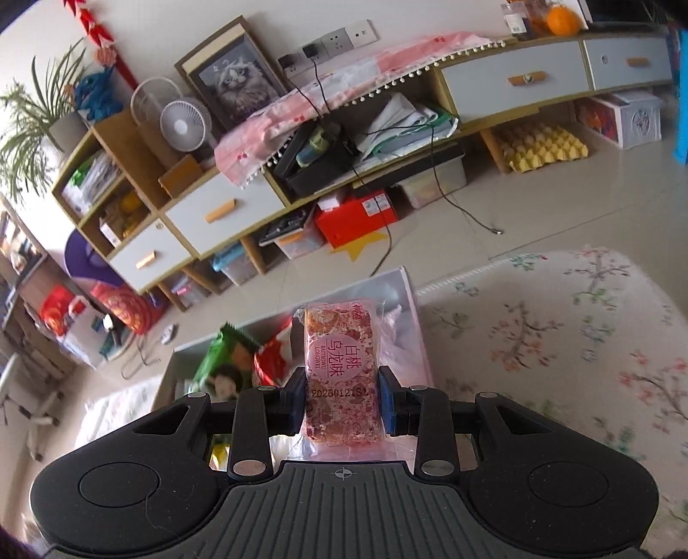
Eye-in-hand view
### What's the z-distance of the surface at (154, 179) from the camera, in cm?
about 89.0 cm

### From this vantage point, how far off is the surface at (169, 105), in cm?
about 75.9 cm

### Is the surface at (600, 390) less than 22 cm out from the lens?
yes

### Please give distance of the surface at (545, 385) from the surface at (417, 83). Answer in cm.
about 92.5 cm

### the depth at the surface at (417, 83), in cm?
about 78.0 cm

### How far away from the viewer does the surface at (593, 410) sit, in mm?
about 135 mm

